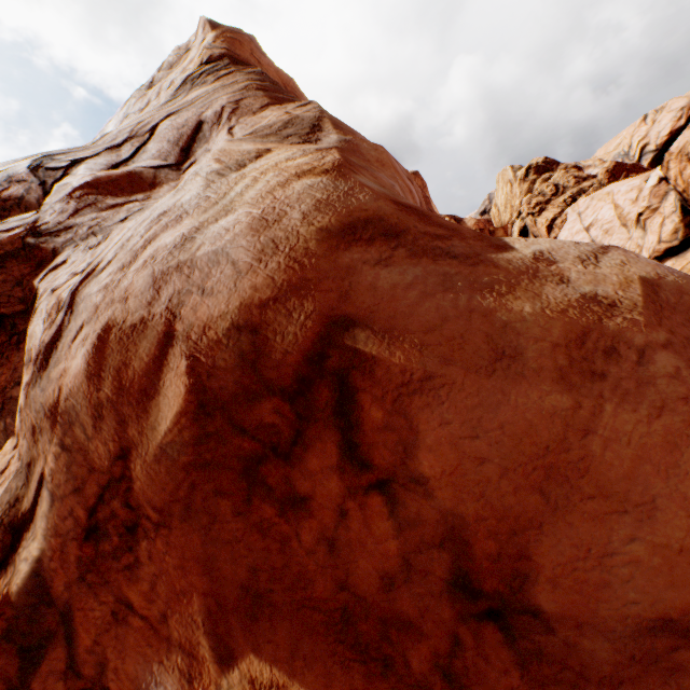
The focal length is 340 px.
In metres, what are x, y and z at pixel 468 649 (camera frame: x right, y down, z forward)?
(1.11, 2.74, 3.11)

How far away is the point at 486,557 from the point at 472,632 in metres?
0.68

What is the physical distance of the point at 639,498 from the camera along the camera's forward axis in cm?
279

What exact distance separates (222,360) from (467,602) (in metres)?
3.34

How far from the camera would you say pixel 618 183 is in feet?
113

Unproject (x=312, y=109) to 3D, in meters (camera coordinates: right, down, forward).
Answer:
(-0.74, -5.32, 7.79)

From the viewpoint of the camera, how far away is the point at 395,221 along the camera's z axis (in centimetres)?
393

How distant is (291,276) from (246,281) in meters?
0.51

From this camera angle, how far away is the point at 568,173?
46.1 m

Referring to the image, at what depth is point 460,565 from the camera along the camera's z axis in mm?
3197

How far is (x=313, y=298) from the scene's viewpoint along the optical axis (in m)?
3.46

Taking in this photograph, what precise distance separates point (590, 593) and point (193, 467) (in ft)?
13.1

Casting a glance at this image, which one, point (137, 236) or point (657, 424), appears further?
point (137, 236)

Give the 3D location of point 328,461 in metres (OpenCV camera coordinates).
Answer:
(-0.16, 1.14, 3.38)

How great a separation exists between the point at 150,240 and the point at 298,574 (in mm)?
4833

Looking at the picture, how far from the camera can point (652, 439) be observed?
9.19ft

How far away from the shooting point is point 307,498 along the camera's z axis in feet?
11.4

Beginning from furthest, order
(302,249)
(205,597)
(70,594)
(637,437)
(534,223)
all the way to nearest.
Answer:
(534,223)
(70,594)
(205,597)
(302,249)
(637,437)

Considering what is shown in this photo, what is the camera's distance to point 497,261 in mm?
3682

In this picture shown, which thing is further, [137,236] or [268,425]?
[137,236]

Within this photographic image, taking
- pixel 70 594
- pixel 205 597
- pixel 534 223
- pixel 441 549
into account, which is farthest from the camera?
pixel 534 223

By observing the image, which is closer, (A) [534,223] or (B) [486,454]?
(B) [486,454]

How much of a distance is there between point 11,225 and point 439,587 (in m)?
11.4
